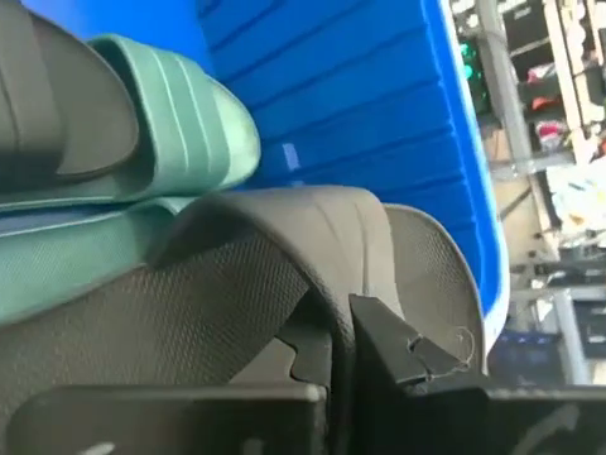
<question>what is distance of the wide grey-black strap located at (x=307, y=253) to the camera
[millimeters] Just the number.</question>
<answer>87</answer>
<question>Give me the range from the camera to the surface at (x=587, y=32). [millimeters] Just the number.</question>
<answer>2401</answer>
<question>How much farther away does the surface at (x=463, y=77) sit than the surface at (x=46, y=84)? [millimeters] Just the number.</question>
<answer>71</answer>
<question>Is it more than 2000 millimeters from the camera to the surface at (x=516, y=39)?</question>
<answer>yes</answer>
